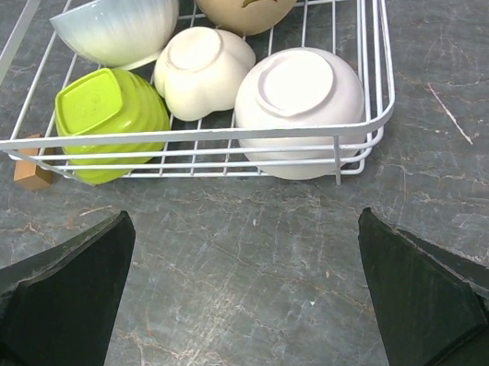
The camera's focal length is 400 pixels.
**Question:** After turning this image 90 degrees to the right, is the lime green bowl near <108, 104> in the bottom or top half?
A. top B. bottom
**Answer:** A.

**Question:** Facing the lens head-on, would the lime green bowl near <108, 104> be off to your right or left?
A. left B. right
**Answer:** B.

